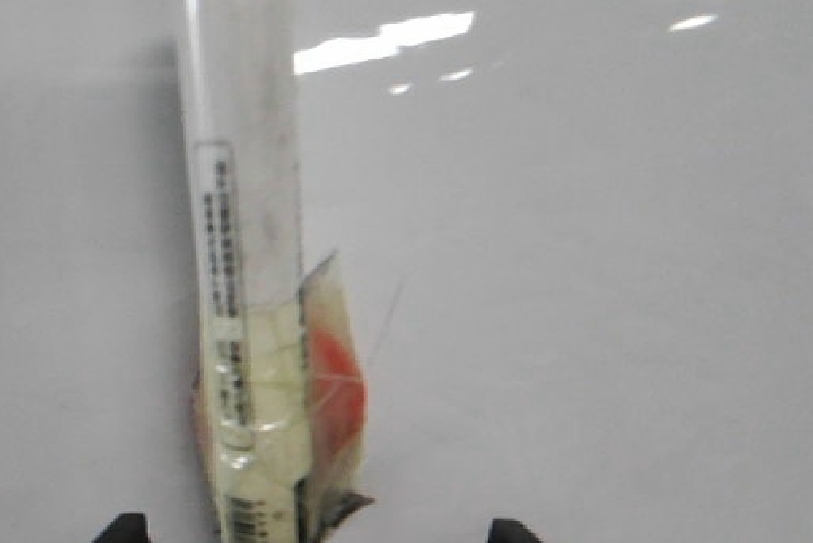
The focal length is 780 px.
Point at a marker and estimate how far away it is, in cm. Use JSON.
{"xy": [237, 74], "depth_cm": 10.4}
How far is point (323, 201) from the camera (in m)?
0.131
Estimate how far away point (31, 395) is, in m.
0.131
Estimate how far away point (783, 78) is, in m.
0.140
